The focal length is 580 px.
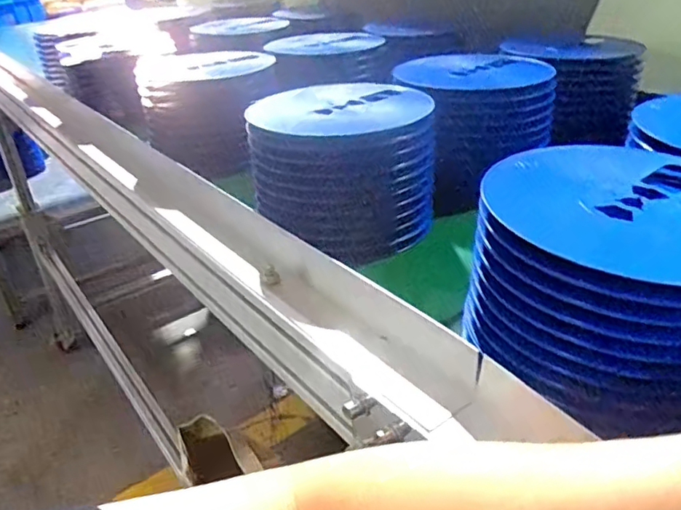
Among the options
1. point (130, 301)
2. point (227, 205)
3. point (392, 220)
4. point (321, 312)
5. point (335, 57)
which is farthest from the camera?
point (130, 301)

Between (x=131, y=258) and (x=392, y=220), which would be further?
(x=131, y=258)

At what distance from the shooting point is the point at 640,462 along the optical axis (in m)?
0.24

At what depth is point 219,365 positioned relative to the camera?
2242mm

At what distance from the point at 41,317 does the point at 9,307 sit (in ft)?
0.63

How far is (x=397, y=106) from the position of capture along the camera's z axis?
1.756 feet

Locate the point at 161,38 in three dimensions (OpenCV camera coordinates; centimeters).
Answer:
(-32.3, -39.2, 104.5)

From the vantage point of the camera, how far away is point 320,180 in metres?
0.50

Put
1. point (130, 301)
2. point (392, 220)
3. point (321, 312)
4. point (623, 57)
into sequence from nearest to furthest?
point (321, 312) → point (392, 220) → point (623, 57) → point (130, 301)

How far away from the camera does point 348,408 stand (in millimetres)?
382

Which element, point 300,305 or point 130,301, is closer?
point 300,305

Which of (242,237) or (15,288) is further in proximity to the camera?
(15,288)

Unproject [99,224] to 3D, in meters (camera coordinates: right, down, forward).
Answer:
(-0.916, -0.117, 2.194)

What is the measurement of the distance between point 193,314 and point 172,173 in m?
1.67

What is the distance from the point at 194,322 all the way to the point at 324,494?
2038 millimetres

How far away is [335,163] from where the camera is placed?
0.49m

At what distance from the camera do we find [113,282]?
7.529 feet

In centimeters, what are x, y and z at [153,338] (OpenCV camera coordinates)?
(-73.4, 32.9, 226.1)

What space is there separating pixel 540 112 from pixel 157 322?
192.4 centimetres

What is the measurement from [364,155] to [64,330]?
6.983 feet

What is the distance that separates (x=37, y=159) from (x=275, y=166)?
7.236 feet

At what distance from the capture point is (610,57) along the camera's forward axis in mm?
693

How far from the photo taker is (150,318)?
2.25 m
